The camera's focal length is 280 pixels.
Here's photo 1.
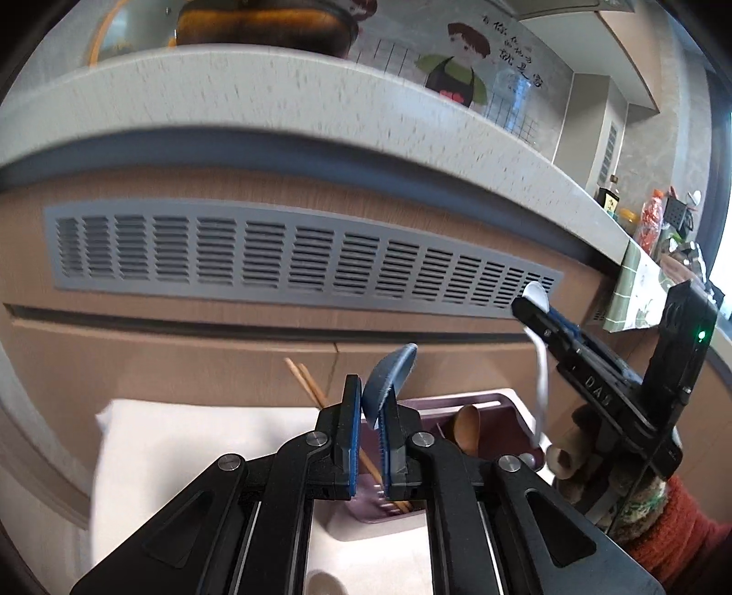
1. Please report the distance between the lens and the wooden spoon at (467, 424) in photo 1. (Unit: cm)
21.7 cm
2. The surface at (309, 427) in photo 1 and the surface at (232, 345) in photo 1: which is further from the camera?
The surface at (309, 427) in photo 1
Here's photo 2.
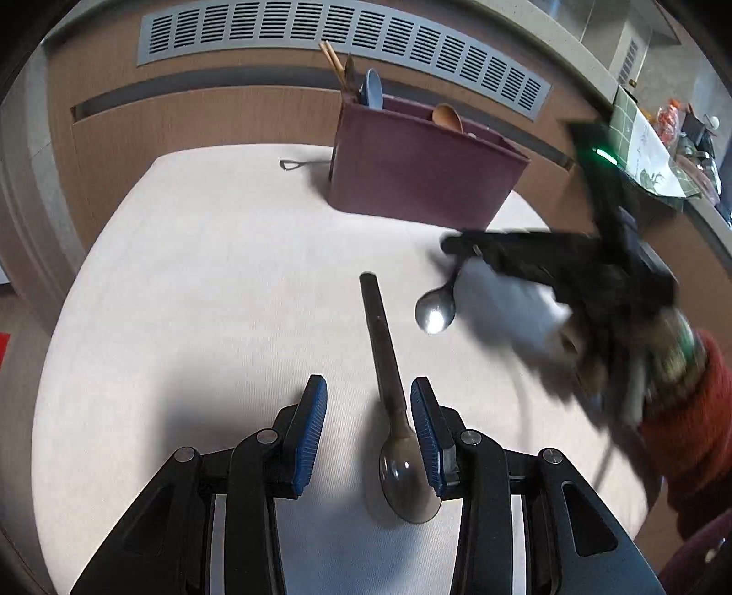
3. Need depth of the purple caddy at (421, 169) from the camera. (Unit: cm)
21.9 cm
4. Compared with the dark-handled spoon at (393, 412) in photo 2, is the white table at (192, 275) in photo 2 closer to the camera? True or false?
False
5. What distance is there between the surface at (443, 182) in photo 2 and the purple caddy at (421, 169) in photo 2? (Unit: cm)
2.6 cm
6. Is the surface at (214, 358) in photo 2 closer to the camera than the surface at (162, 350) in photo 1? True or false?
True
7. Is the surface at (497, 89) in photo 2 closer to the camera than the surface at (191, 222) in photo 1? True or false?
False
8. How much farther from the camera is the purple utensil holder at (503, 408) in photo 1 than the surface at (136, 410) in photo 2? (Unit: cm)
13.5 cm
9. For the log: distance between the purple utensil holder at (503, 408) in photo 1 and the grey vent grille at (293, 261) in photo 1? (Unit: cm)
23.7 cm
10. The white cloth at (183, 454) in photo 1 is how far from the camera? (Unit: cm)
20.9 cm
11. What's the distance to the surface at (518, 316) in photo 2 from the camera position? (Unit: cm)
22.4 cm
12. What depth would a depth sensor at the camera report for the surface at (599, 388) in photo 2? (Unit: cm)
15.0 cm
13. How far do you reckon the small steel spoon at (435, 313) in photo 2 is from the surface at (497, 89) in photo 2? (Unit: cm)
36.3 cm
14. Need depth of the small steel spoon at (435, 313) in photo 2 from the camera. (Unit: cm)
20.1 cm
